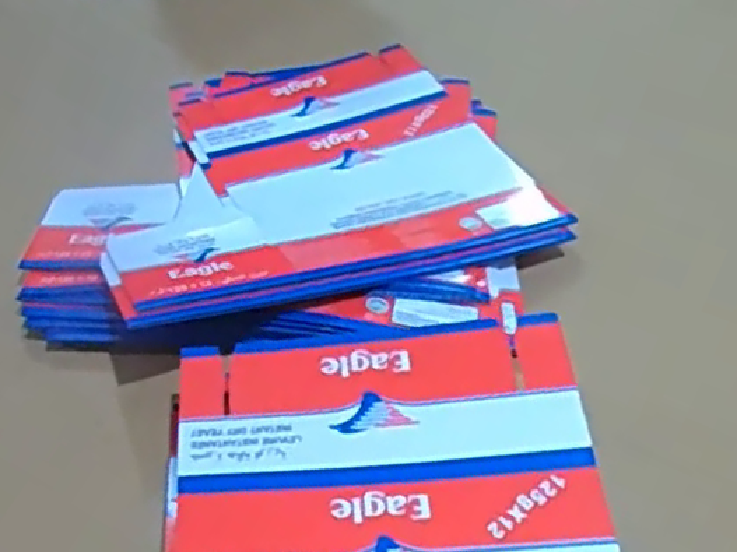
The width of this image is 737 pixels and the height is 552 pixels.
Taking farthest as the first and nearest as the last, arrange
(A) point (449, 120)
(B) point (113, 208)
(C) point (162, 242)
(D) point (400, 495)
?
1. (A) point (449, 120)
2. (B) point (113, 208)
3. (C) point (162, 242)
4. (D) point (400, 495)

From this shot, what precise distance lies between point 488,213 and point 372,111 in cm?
17.2

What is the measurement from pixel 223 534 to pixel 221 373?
10.5 centimetres

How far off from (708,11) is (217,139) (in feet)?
1.638

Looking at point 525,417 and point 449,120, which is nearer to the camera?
point 525,417

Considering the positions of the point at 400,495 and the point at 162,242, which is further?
the point at 162,242

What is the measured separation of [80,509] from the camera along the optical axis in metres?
0.586

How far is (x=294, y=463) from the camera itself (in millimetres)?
518

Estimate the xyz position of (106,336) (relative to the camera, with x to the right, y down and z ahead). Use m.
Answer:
(-0.192, 0.044, 0.616)

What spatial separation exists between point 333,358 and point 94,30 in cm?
57.7

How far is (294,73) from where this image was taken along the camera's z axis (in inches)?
33.08

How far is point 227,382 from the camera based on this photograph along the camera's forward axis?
0.546 metres

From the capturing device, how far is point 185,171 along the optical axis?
2.416 ft

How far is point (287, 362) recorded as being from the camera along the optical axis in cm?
55.8

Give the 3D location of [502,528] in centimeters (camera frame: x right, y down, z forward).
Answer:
(7.0, 13.7, 49.1)

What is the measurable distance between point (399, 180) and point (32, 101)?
43.5 cm

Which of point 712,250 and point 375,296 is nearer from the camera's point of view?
point 375,296

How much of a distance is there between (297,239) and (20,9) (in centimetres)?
45.9

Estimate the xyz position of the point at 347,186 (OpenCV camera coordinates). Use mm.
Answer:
(-19, -74, 722)

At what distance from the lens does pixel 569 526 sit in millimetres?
489

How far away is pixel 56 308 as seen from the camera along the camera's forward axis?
2.036 ft

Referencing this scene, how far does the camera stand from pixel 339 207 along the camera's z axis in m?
0.701

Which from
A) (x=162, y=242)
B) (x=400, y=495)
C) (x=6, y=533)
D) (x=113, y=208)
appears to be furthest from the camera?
(x=113, y=208)
